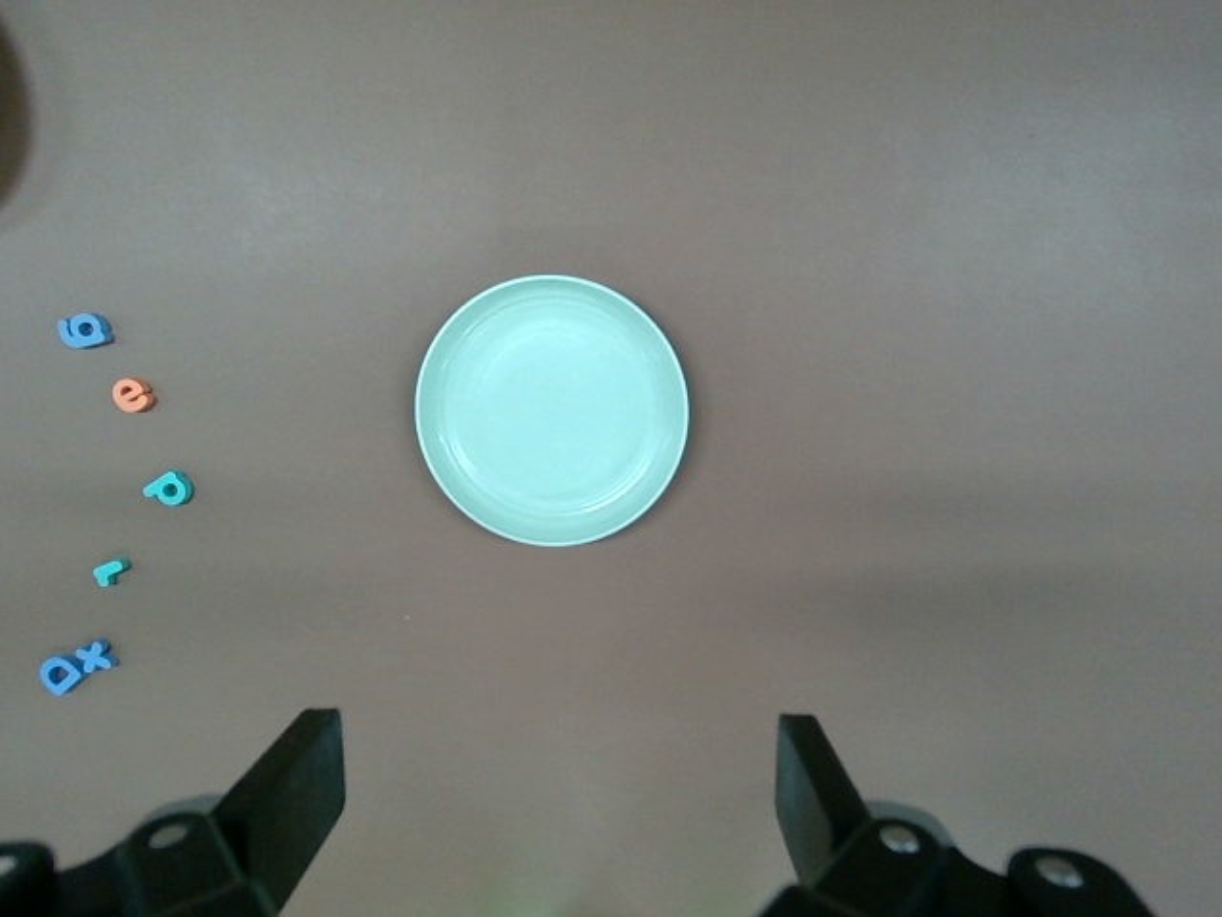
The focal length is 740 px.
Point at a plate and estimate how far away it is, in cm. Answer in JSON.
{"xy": [548, 390], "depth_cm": 55.4}
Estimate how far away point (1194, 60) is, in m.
0.502
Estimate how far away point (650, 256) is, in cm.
53.8
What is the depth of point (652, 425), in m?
0.552
